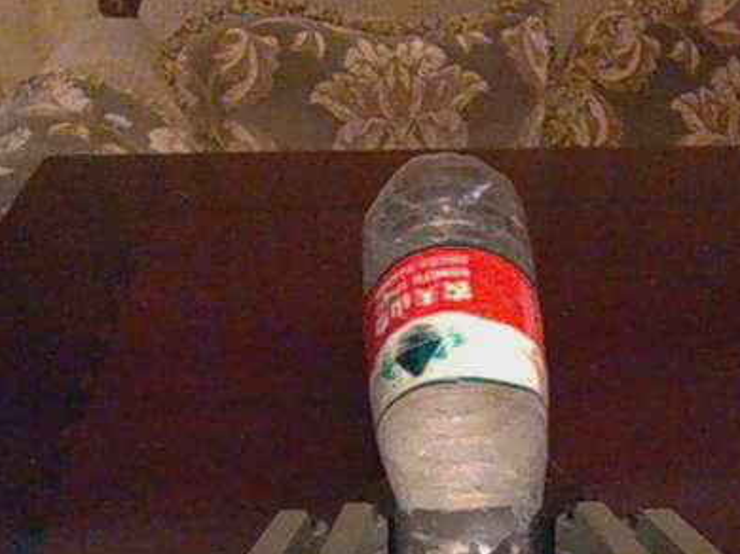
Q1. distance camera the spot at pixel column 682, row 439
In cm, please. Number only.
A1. 27.3

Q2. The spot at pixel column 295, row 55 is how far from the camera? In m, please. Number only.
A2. 1.317

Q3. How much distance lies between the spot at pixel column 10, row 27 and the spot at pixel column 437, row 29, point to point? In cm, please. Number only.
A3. 125.0

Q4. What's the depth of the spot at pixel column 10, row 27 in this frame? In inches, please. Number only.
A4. 80.4

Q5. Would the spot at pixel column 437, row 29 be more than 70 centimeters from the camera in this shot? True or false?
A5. true

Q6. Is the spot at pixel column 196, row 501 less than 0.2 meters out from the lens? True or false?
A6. false

